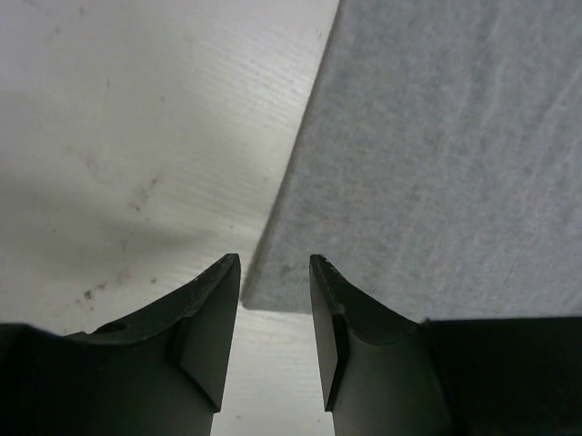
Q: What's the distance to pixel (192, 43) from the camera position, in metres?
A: Roughly 0.138m.
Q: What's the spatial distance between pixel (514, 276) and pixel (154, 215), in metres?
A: roughly 0.264m
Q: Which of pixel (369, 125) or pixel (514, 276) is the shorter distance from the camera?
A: Pixel (369, 125) is the nearer one.
